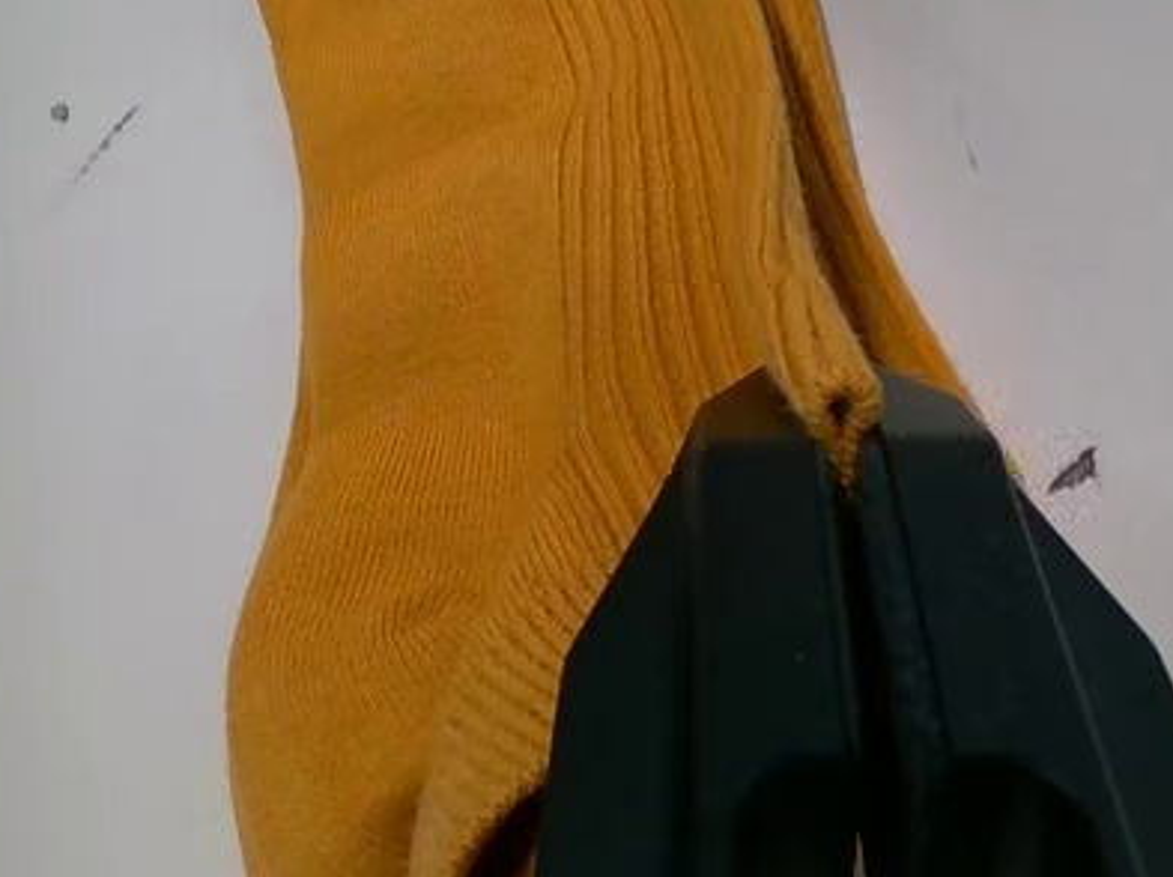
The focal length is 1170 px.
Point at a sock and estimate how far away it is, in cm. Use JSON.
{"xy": [544, 16], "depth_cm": 15.9}
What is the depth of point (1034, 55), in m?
0.164
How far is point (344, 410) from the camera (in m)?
0.134
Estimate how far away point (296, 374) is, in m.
0.155
